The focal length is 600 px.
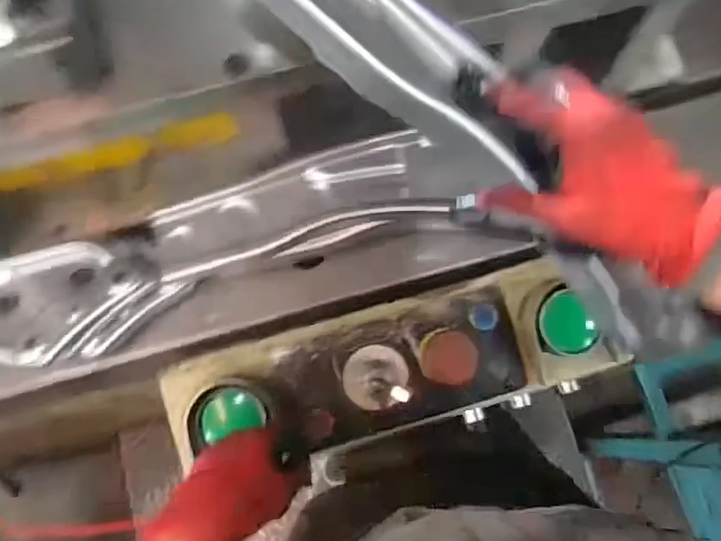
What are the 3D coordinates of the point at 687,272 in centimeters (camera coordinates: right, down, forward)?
(18.1, 0.1, 33.2)

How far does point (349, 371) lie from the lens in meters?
0.650

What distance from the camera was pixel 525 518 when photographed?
0.981 feet

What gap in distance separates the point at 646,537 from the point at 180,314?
0.487 m

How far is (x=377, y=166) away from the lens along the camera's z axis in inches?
23.25

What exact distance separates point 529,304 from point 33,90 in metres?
0.511

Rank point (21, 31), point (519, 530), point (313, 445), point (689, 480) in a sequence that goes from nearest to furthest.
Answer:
point (519, 530)
point (21, 31)
point (313, 445)
point (689, 480)

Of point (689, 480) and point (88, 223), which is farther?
point (689, 480)

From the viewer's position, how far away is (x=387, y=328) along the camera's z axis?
66.2 centimetres

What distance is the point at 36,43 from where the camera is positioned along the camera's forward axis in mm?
415

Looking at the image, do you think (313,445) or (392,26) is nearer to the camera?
(392,26)

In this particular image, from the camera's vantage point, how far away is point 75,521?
74.93 inches

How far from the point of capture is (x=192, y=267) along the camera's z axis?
60.2 cm

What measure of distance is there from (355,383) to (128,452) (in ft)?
2.840

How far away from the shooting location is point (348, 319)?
0.660 meters

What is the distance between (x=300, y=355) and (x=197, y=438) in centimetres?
13.3

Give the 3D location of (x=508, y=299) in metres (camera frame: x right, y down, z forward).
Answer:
(0.166, 0.032, 0.674)

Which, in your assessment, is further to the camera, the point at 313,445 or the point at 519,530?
the point at 313,445

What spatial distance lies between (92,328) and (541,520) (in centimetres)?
46.7

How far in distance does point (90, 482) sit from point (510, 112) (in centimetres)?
204.9

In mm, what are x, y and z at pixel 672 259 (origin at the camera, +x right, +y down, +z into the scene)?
(172, -6, 332)

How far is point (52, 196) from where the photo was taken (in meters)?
0.630

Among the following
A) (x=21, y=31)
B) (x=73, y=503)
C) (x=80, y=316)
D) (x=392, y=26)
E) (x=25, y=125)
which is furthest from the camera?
(x=73, y=503)
